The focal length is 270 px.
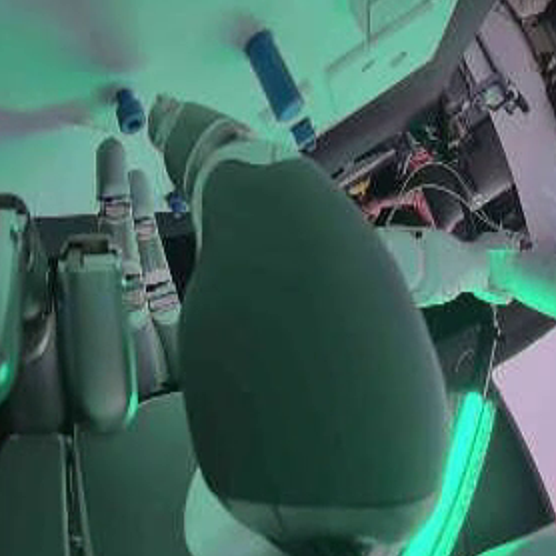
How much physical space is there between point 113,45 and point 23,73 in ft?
0.130

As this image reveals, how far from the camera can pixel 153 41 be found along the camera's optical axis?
91mm

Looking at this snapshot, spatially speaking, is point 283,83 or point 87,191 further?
point 87,191

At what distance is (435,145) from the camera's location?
0.673 m

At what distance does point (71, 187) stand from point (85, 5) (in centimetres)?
13.0

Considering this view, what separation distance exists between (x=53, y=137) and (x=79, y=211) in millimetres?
106

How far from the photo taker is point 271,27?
0.126 metres

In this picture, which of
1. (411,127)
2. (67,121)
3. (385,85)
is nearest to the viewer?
(67,121)

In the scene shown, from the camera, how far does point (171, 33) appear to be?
93mm

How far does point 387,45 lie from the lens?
201 millimetres

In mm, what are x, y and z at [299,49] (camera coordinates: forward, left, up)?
(160, -20, 124)

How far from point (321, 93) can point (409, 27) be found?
99mm

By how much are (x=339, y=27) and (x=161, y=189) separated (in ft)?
0.660

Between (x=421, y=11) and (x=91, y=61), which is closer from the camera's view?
(x=91, y=61)

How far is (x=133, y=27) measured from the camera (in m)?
0.078

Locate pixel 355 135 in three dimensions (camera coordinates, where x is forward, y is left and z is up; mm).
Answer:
(466, -149, 203)

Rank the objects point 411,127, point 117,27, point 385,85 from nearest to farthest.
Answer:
point 117,27 → point 385,85 → point 411,127

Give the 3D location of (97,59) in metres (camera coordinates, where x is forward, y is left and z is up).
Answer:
(0.080, 0.073, 0.074)

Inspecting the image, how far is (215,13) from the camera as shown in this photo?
0.097 meters

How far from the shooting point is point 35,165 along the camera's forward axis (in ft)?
0.351

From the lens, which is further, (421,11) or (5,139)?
(421,11)

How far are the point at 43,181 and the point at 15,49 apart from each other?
96 millimetres

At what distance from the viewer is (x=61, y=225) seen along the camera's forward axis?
18.8 centimetres
